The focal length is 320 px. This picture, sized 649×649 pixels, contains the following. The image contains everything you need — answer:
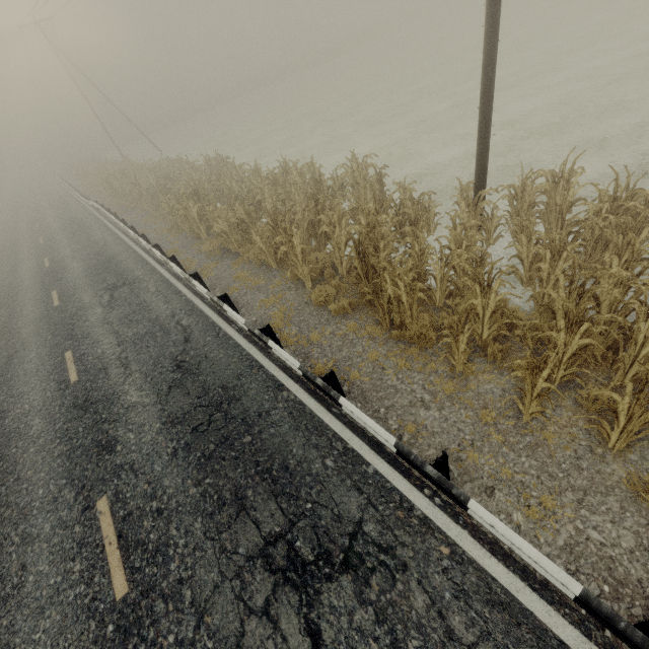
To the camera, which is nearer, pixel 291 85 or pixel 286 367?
pixel 286 367

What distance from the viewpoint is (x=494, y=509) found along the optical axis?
13.3ft

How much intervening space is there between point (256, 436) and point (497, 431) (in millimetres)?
3826

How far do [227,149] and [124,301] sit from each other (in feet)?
76.0

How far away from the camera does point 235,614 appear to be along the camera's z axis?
387cm

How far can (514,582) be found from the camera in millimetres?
3447

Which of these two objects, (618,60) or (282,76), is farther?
(282,76)

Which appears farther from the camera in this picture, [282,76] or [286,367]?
[282,76]

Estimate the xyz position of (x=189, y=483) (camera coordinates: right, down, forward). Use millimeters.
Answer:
(-2210, 2591, 5297)

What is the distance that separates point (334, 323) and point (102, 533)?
5467 mm

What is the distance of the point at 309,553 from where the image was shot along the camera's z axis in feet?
13.5

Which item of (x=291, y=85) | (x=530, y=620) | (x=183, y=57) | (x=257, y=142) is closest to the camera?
(x=530, y=620)

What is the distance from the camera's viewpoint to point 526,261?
639 cm

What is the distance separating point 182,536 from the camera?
470 centimetres

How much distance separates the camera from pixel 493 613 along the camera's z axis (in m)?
3.32

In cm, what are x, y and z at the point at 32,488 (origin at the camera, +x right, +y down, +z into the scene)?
(-557, 313, 620)

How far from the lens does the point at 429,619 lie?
340 cm

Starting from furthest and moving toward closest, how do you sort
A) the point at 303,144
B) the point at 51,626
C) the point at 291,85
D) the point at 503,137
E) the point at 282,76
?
the point at 282,76
the point at 291,85
the point at 303,144
the point at 503,137
the point at 51,626
